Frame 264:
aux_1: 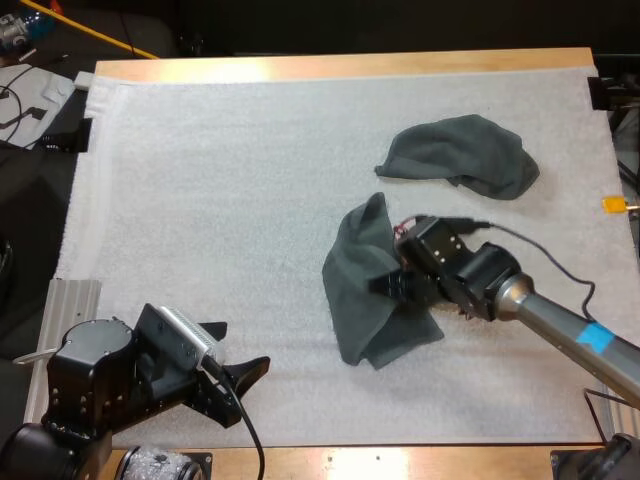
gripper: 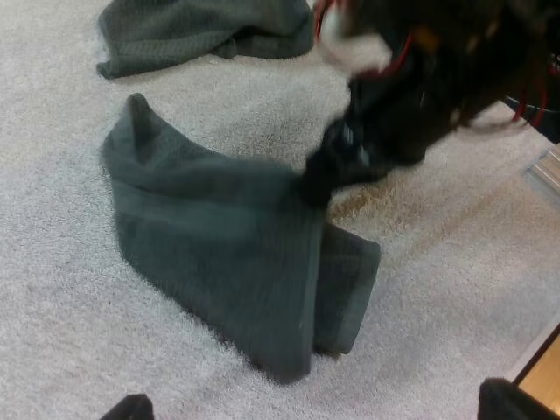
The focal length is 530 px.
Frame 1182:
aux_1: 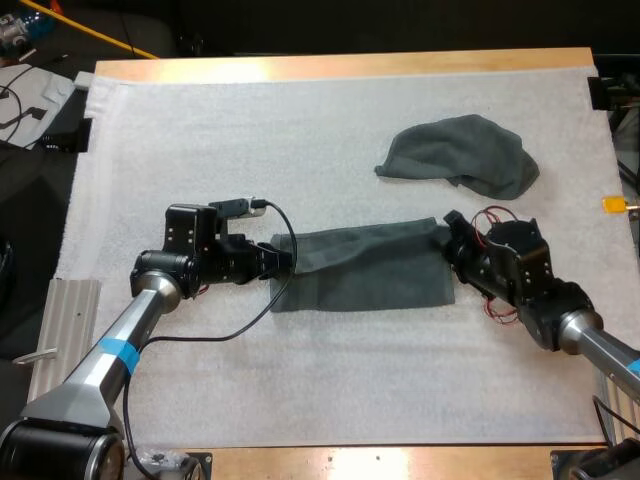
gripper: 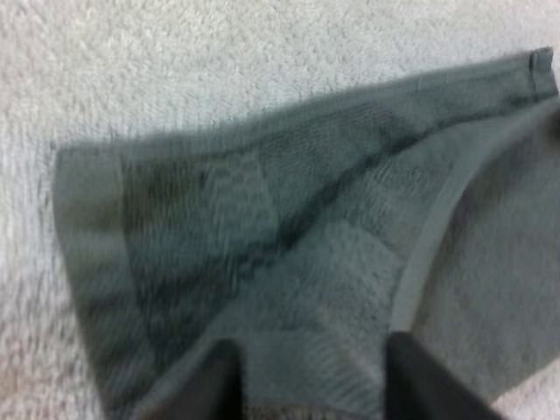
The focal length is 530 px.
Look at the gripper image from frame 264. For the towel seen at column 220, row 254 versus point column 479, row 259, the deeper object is point column 479, row 259.
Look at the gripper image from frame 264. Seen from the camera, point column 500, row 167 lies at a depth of 0.511 m.
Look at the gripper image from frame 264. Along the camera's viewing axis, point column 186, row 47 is 0.473 m out.
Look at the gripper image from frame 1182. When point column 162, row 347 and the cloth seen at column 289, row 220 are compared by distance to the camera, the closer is point column 162, row 347.
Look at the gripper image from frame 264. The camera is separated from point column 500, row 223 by 0.471 m.
